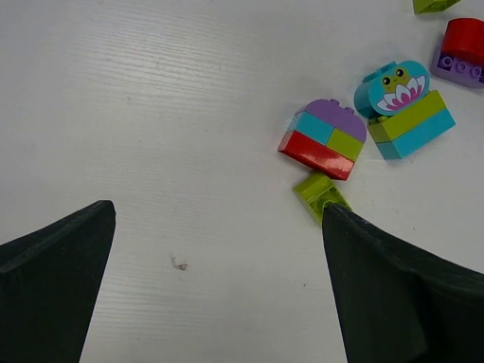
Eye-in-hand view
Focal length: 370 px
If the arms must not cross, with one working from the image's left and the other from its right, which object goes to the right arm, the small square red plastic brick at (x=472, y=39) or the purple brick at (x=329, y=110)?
the small square red plastic brick
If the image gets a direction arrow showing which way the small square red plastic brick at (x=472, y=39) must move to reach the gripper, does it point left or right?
left
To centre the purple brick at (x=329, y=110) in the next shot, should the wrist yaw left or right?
right
